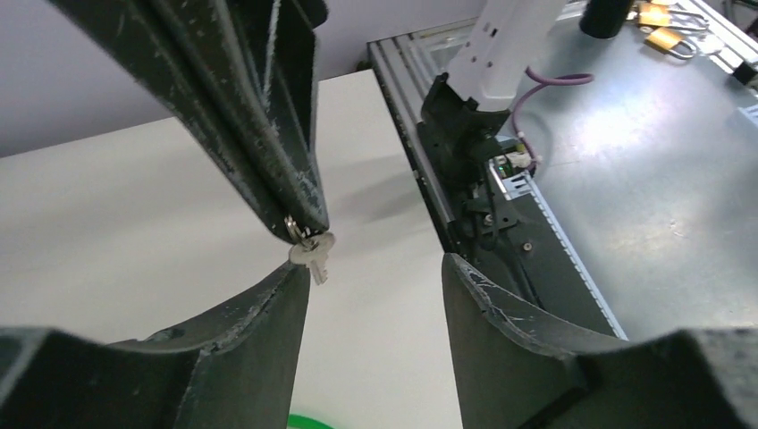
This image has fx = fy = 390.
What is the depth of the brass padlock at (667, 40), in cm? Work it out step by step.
Real size ≈ 7.4 cm
Edges: (651, 32), (694, 54)
Apparent size = sqrt((694 - 651)^2 + (54 - 32)^2) = 48 px
Distance = focal length * real size / apparent size = 390 * 7.4 / 48 = 60.1 cm
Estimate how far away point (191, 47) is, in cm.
8.9
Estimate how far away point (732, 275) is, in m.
0.433
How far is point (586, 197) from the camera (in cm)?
49.6
